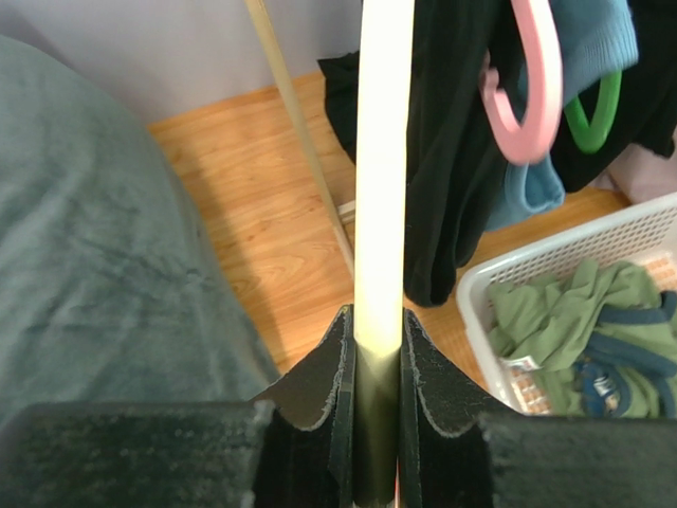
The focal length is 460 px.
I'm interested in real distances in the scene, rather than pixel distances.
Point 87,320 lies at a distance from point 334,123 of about 466 millimetres.
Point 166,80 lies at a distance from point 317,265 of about 379 millimetres.
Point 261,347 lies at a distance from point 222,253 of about 193 millimetres.
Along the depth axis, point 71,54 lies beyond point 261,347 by 117 millimetres.
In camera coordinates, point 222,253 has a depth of 679 millimetres.
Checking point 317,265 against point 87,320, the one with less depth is point 87,320.
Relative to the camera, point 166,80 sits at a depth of 734 millimetres.
